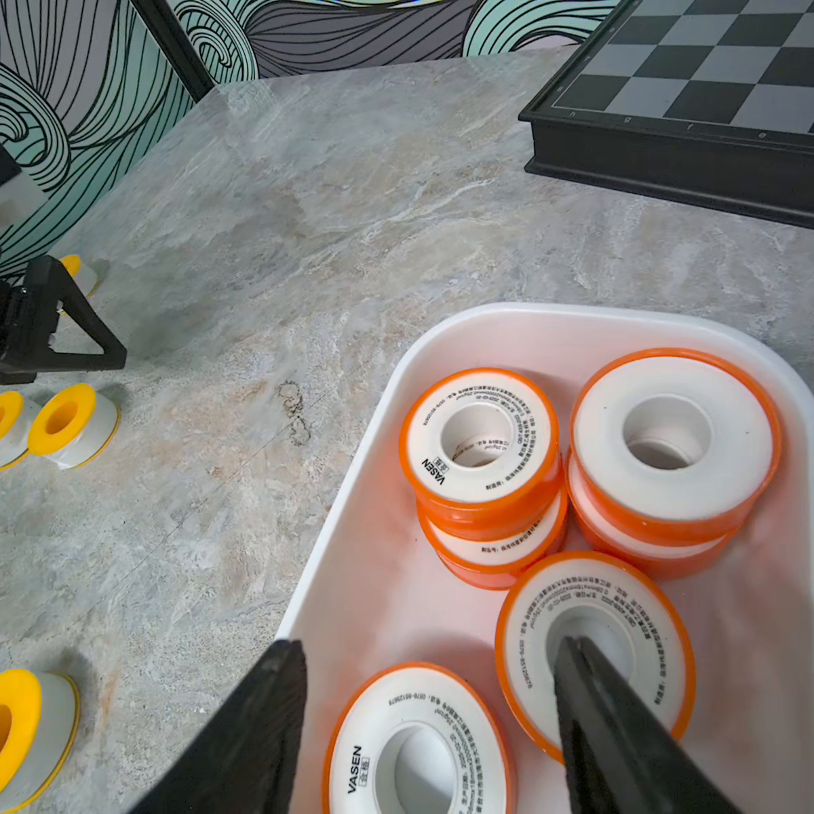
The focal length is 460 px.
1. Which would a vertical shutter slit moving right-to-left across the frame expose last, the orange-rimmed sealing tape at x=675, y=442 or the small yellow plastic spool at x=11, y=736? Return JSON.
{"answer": "the small yellow plastic spool"}
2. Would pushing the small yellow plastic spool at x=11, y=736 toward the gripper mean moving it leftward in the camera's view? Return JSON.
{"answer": "no"}
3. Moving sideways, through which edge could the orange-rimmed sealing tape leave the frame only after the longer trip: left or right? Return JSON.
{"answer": "left"}
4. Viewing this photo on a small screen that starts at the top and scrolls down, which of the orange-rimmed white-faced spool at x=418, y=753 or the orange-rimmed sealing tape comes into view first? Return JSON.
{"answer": "the orange-rimmed sealing tape"}
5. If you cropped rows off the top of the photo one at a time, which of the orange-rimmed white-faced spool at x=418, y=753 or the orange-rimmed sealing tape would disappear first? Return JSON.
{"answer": "the orange-rimmed sealing tape"}
